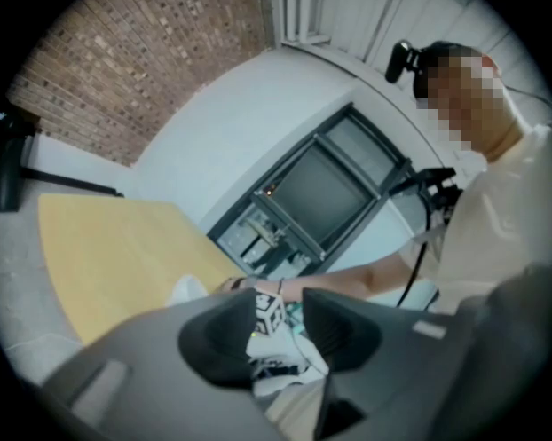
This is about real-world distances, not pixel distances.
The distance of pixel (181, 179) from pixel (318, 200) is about 1.32m.
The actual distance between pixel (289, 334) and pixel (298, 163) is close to 1.75m.
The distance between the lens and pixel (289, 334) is 1.01m.
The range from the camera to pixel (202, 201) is 0.93m.
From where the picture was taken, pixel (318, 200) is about 1.40m away.
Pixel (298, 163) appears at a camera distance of 1.40m.
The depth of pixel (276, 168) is 1.17m.
